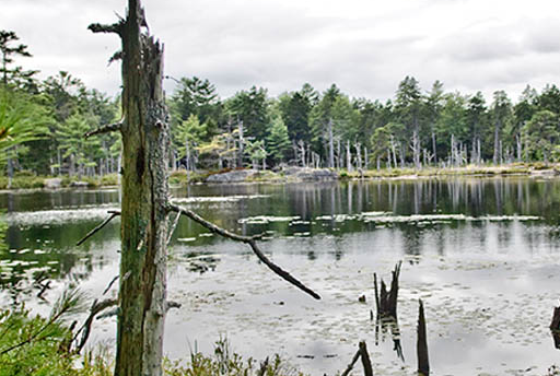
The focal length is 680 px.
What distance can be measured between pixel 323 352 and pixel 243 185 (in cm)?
6591

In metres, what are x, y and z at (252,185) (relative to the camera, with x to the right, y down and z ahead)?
(-2.77, -0.26, 77.73)

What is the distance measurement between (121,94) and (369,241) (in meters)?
22.6

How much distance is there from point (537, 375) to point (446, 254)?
42.1 feet

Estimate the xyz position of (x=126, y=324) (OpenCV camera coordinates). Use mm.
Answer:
(-1117, 1024, 5330)

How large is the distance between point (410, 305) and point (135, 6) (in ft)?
39.6

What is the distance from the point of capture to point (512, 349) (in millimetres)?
11747

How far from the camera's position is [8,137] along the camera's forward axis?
187 cm

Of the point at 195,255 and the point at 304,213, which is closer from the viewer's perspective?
the point at 195,255

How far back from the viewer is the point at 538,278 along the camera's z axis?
18.1 metres

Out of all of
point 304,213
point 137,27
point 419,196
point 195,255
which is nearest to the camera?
point 137,27

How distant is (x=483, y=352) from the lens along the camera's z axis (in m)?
11.7

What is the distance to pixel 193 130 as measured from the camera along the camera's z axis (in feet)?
268

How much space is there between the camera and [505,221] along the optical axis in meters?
32.0

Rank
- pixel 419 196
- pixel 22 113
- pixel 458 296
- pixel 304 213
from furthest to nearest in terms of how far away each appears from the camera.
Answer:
1. pixel 419 196
2. pixel 304 213
3. pixel 458 296
4. pixel 22 113

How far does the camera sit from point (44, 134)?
190 centimetres

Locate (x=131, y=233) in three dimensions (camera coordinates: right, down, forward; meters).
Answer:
(-1.05, 0.34, 5.22)

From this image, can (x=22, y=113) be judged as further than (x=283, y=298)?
No

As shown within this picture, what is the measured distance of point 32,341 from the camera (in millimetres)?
2937

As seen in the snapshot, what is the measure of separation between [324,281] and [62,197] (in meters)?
43.7

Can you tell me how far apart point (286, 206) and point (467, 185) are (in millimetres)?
26503

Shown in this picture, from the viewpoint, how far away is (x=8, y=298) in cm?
1542

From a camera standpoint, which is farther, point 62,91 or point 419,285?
point 62,91
